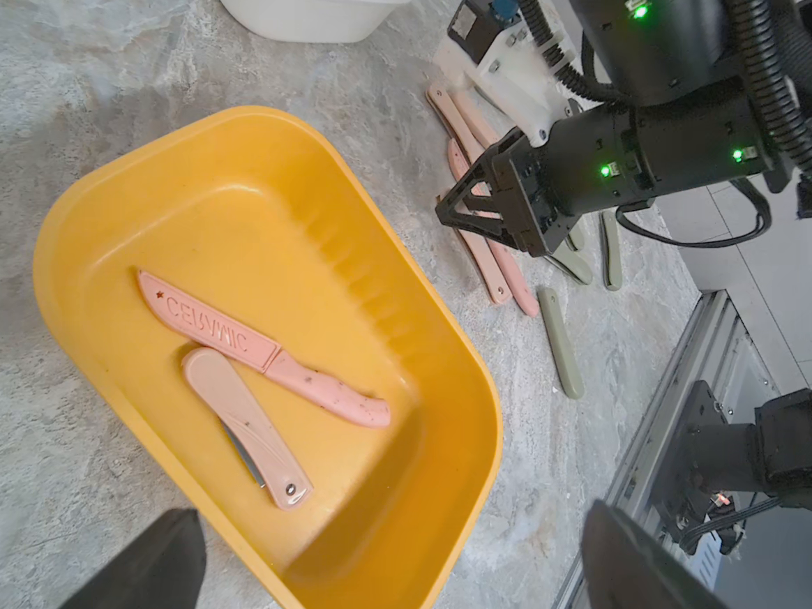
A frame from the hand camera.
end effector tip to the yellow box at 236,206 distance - 23 centimetres
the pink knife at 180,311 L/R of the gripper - Left
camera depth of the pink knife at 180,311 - 25 centimetres
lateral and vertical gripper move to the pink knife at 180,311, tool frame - Left 12 centimetres / down 5 centimetres
